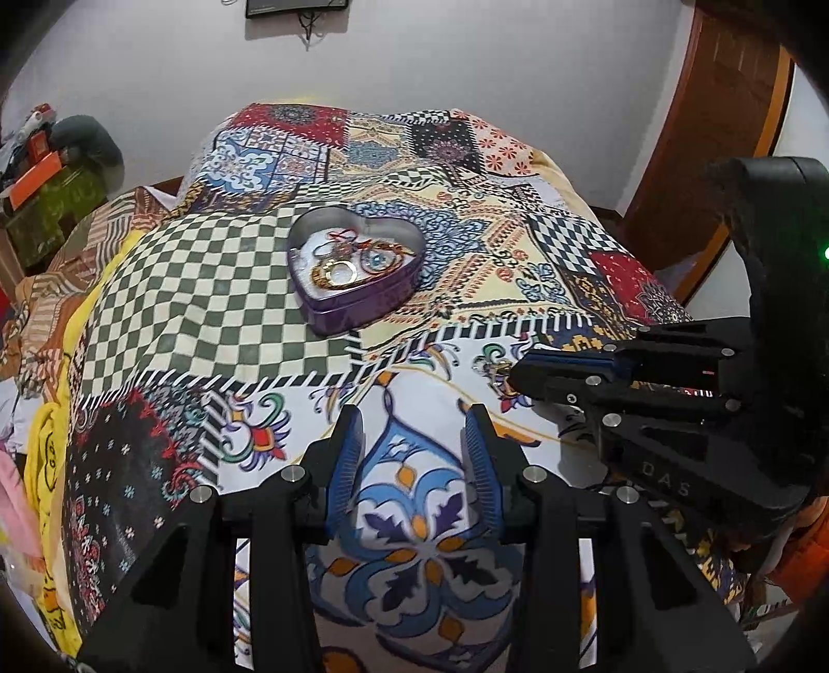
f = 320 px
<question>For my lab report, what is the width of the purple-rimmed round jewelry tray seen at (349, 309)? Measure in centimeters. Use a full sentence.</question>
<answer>The purple-rimmed round jewelry tray seen at (349, 309) is approximately 9.3 cm in width.</answer>
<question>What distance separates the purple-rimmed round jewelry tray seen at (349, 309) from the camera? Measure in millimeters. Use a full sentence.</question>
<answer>In camera coordinates, the purple-rimmed round jewelry tray seen at (349, 309) has a depth of 194 mm.</answer>
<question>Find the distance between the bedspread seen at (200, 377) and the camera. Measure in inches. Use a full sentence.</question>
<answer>The distance between the lens and the bedspread seen at (200, 377) is 6.0 in.</answer>
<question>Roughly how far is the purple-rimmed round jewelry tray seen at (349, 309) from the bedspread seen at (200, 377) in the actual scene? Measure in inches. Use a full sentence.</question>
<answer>The estimated distance from the bedspread seen at (200, 377) to the purple-rimmed round jewelry tray seen at (349, 309) is 4.0 in.</answer>
